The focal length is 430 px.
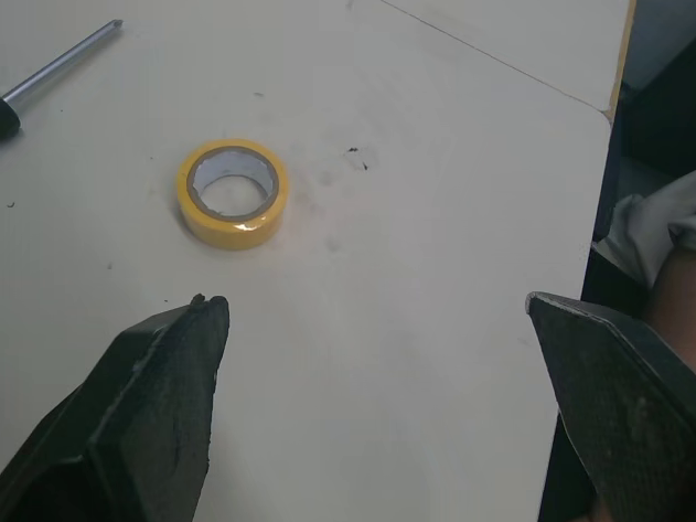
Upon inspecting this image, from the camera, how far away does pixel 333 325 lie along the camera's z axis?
0.184 metres

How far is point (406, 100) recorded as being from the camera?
0.249 metres

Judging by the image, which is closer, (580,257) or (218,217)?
(218,217)

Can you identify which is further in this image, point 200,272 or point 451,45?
point 451,45

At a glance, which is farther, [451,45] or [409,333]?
[451,45]

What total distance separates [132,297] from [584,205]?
0.240m

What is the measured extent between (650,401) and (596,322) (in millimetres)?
16

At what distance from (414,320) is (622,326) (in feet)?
0.404

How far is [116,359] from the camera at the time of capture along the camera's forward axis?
65 millimetres

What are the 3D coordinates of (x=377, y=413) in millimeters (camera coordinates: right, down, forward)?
(11, 60, 170)

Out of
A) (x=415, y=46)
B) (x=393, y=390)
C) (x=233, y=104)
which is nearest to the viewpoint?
(x=393, y=390)

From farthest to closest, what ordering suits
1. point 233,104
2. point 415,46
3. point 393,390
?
point 415,46 → point 233,104 → point 393,390

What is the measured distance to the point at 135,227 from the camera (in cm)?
18.1

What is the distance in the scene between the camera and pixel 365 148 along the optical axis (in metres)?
0.227

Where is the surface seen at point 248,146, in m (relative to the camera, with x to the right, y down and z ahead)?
(-0.045, -0.051, 0.195)

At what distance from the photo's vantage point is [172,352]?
0.069m

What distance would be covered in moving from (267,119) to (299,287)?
91 mm

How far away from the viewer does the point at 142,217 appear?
18.4 centimetres

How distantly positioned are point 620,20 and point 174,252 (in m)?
0.379

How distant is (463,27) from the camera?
0.951 ft

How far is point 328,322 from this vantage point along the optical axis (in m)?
0.184

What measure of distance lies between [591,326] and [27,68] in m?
0.247

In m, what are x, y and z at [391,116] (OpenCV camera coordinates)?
(0.023, -0.080, 0.241)
